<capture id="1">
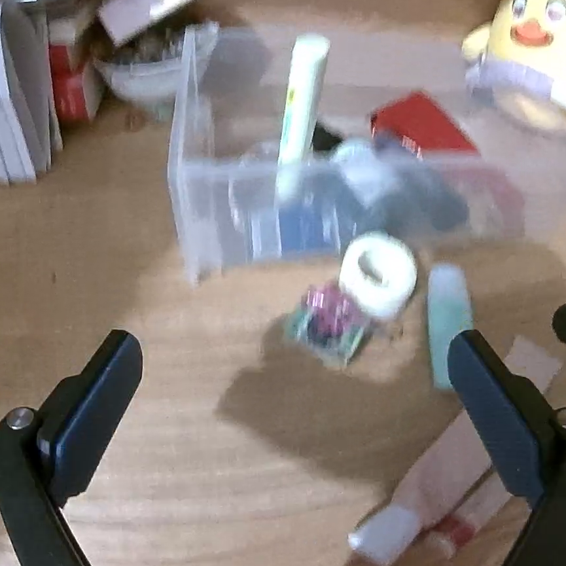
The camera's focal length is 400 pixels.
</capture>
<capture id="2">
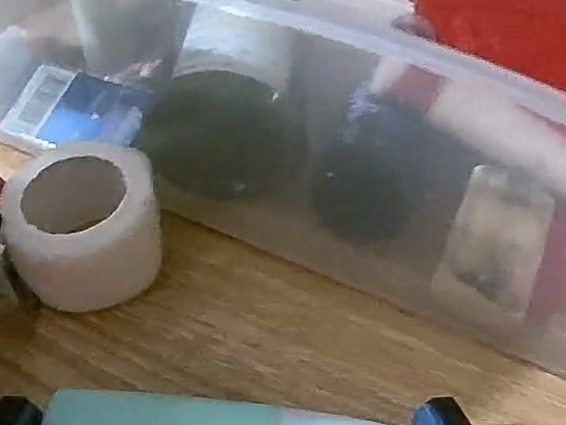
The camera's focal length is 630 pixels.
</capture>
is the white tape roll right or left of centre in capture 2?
Left.
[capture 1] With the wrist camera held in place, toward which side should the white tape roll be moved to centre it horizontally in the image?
Left.
